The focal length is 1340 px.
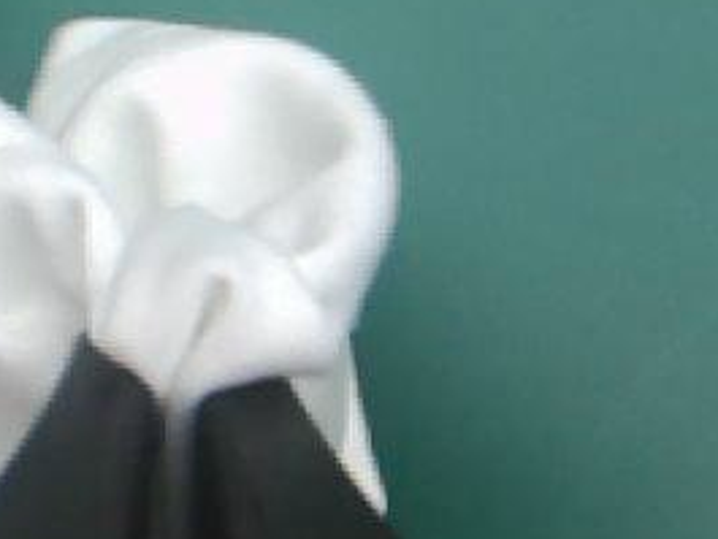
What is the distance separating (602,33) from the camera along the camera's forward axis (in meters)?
0.211

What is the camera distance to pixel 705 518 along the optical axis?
205 millimetres

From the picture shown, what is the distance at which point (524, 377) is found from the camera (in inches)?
8.12

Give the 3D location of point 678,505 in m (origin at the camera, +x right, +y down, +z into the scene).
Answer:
(0.044, 0.032, 0.205)

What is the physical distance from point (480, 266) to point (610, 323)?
0.020 meters

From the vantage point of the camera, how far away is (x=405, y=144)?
0.209 metres

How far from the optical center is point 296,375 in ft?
0.372

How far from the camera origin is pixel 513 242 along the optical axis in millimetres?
208

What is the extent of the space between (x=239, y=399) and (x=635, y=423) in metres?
0.112

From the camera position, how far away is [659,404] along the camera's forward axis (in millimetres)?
206

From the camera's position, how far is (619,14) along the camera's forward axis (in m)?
0.211

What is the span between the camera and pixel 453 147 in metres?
0.209

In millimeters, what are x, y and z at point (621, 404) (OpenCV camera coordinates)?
(37, 19, 206)

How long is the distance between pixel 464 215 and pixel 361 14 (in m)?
0.035

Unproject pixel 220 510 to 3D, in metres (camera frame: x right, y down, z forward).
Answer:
(-0.009, 0.016, 0.094)
